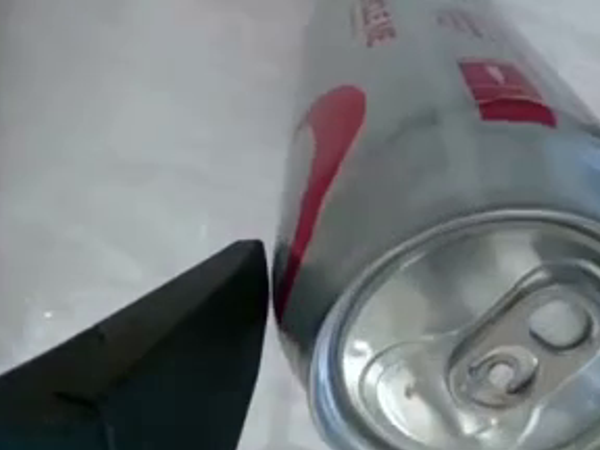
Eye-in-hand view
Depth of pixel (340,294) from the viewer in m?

0.089

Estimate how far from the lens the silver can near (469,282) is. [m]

0.088

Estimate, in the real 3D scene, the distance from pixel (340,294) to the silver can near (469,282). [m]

0.017

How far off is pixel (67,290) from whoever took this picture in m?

0.248

